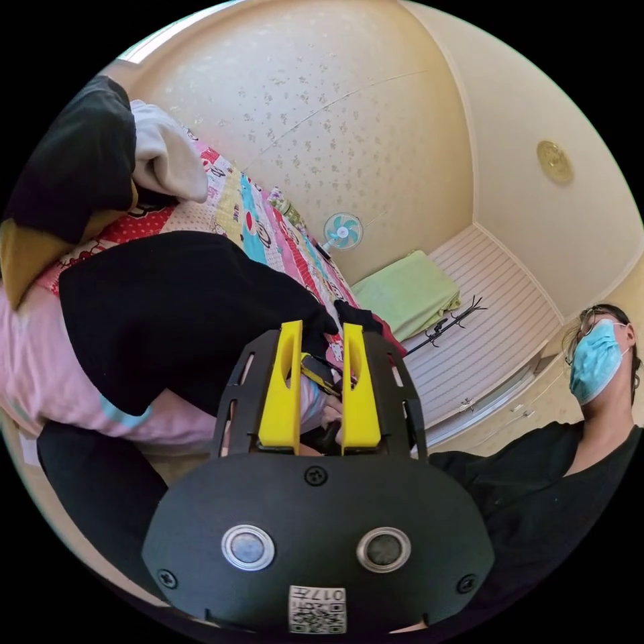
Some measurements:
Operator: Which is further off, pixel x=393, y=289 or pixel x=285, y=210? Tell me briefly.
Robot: Looks like pixel x=393, y=289.
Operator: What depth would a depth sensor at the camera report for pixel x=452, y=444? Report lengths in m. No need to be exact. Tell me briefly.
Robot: The camera is 1.5 m from pixel x=452, y=444.
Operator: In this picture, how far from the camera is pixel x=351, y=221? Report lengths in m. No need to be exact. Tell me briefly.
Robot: It's roughly 1.9 m from the lens.
